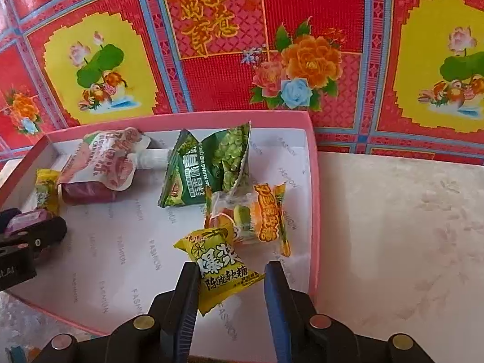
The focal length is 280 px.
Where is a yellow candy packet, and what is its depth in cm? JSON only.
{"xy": [224, 275], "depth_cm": 12.2}
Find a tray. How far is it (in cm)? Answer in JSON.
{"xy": [117, 257], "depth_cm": 17.1}
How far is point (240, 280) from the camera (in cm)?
12.3
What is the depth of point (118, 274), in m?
0.163
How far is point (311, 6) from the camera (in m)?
0.138
